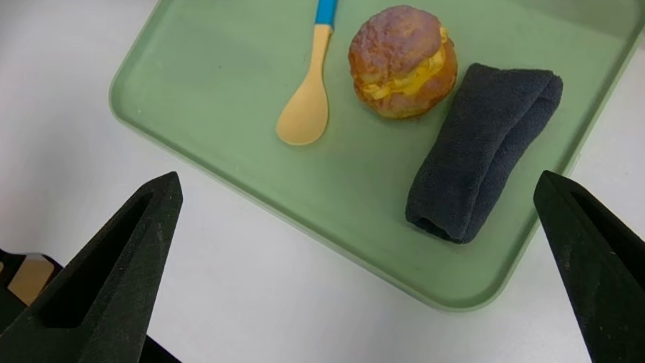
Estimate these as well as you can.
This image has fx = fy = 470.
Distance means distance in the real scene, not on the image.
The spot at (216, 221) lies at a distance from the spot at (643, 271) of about 33 centimetres.
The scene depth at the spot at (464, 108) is 31 centimetres.
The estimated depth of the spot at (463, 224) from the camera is 29 centimetres.
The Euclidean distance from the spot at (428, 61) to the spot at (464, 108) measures 4 centimetres.
